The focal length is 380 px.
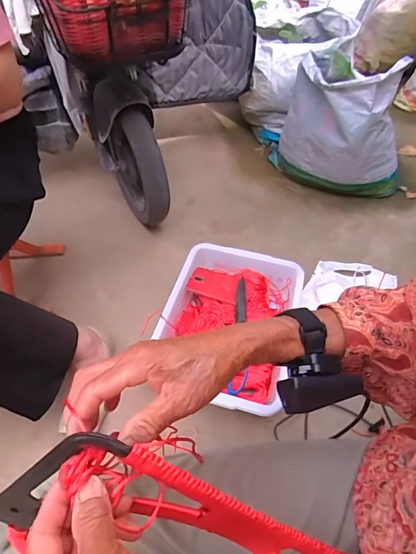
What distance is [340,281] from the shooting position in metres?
1.033

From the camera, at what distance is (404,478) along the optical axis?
1.033ft

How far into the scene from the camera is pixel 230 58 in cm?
127.2

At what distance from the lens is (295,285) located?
1.042m

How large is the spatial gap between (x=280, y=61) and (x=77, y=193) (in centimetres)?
85.0

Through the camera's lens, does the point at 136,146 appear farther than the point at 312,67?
No

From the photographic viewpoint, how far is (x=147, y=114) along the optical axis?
1.013m

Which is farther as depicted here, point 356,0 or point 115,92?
point 356,0

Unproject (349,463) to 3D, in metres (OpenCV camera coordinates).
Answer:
(0.164, 0.216, 0.444)

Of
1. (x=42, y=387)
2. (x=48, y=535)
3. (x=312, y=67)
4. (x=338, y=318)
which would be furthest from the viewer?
(x=312, y=67)

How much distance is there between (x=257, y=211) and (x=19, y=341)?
34.74 inches

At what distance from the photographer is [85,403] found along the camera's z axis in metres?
0.284

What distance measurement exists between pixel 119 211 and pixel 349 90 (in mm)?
776

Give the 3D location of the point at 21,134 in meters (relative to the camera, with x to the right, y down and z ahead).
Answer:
(-0.342, -0.261, 0.708)

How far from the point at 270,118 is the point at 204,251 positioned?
2.546 ft

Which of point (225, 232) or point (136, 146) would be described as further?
point (225, 232)

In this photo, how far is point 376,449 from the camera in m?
0.425

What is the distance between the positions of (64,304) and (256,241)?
0.605 metres

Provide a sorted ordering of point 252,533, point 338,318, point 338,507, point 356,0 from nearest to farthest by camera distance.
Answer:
point 252,533, point 338,318, point 338,507, point 356,0

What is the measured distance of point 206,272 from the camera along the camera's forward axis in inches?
40.31

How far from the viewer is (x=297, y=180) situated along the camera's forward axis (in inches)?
54.86

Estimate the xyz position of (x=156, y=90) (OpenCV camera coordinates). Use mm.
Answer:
(-183, -656, 1353)

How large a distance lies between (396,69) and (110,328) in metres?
1.041
